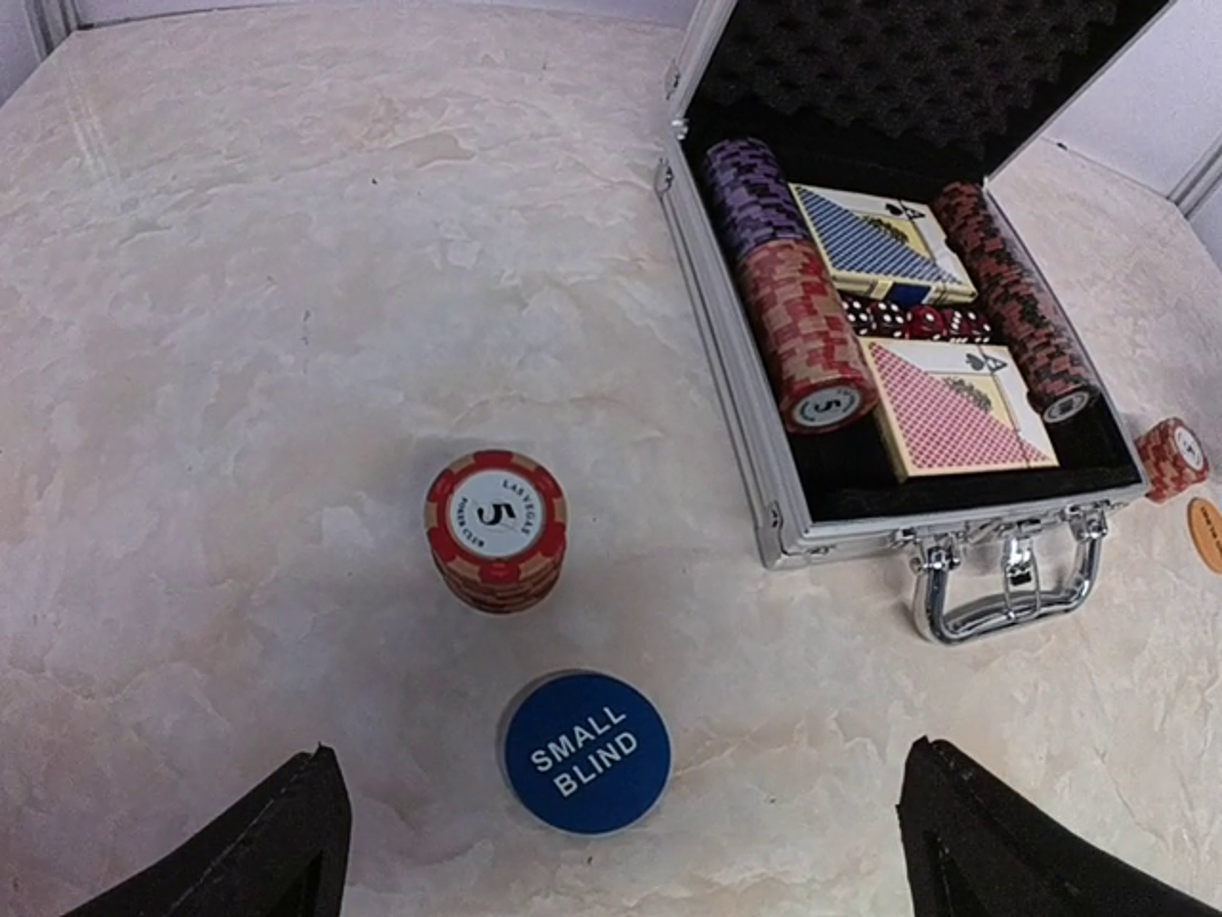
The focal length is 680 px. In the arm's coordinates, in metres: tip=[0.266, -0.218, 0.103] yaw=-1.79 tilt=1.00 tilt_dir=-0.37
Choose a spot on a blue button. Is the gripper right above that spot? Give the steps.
Blue button: pixel (587, 744)
Spot straight below the gripper: (545, 804)
Offset right in the image ≈ 0.011 m
Offset up in the image ≈ 0.018 m
Image right, in the arm's axes = (cos(yaw), sin(yaw)) = (cos(-1.79), sin(-1.79)) = (-0.217, -0.976)
Image up, in the arm's axes = (-sin(yaw), cos(yaw)) = (0.976, -0.217)
Move = offset right × image right + offset up × image up = 0.011 × (-0.217, -0.976) + 0.018 × (0.976, -0.217) = (0.015, -0.015) m
Goal = tip + move = (0.266, -0.218) + (0.015, -0.015) = (0.281, -0.233) m
Length of the move = √(0.015² + (-0.015)²) = 0.021 m
Lined up (within 0.02 m)? 0.021 ≥ 0.02, so no
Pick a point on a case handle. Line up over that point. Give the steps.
Case handle: pixel (1016, 606)
Spot straight below the gripper: (545, 804)
Offset right in the image ≈ 0.178 m
Offset up in the image ≈ 0.057 m
Image right, in the arm's axes = (cos(yaw), sin(yaw)) = (cos(-1.79), sin(-1.79)) = (-0.217, -0.976)
Image up, in the arm's axes = (-sin(yaw), cos(yaw)) = (0.976, -0.217)
Move = offset right × image right + offset up × image up = 0.178 × (-0.217, -0.976) + 0.057 × (0.976, -0.217) = (0.017, -0.186) m
Goal = tip + move = (0.266, -0.218) + (0.017, -0.186) = (0.283, -0.404) m
Length of the move = √(0.017² + (-0.186)²) = 0.187 m
Lined up to begin with (within 0.02 m)? 0.187 ≥ 0.02, so no
